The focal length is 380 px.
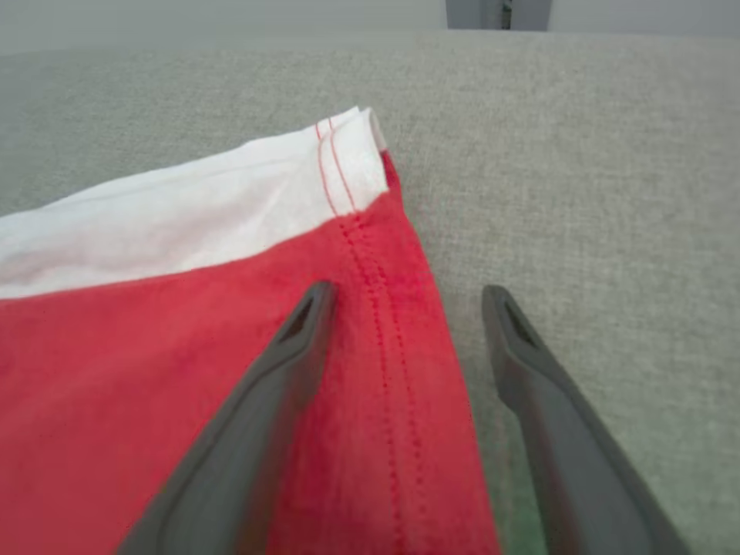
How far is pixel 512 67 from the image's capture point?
14.6 centimetres

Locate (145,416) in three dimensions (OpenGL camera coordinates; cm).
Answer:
(-5.7, -3.5, -10.2)

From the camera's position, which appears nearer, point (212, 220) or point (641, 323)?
point (641, 323)

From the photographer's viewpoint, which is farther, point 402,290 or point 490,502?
point 402,290

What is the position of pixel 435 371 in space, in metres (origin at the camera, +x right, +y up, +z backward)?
(0.016, -0.023, -0.091)

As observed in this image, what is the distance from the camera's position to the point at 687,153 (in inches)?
4.26

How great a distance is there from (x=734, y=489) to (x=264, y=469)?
0.097m

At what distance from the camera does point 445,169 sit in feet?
0.410

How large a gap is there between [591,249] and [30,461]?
6.28 inches

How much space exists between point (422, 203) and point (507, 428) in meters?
0.070

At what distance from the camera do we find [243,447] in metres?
0.066

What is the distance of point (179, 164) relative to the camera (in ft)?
0.507

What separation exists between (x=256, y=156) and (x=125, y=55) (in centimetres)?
15.6

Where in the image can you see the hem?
(383, 324)

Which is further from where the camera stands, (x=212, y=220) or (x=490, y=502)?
(x=212, y=220)

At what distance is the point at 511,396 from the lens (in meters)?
0.081

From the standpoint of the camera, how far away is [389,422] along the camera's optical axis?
3.42 inches

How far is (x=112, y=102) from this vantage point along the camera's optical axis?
0.636ft
